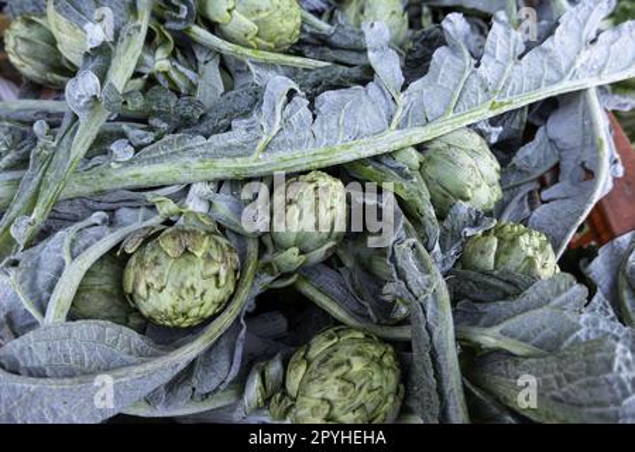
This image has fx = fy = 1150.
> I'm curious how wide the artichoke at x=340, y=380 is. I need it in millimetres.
90
